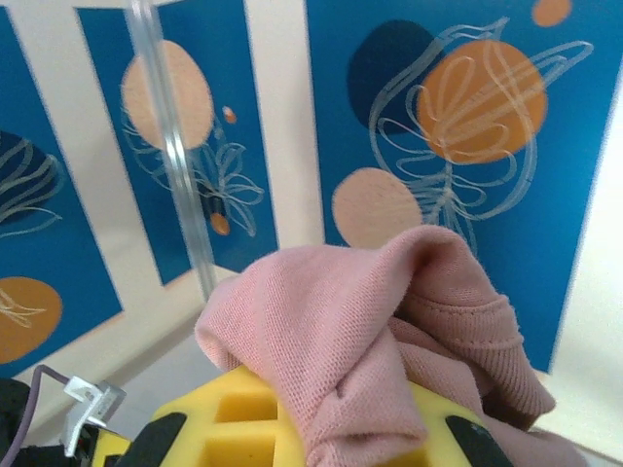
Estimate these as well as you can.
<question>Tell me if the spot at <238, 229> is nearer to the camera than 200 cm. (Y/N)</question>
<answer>Y.</answer>
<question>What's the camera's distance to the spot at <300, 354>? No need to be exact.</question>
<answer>The spot at <300, 354> is at a depth of 7 cm.</answer>
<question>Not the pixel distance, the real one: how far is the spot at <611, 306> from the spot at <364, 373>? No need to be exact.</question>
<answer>The actual distance between the spot at <611, 306> and the spot at <364, 373> is close to 61 cm.</answer>
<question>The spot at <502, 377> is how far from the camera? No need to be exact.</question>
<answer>The z-distance from the camera to the spot at <502, 377> is 11 cm.</answer>
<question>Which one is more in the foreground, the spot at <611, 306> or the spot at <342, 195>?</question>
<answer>From the camera's viewpoint, the closer of the spot at <611, 306> and the spot at <342, 195> is the spot at <611, 306>.</answer>
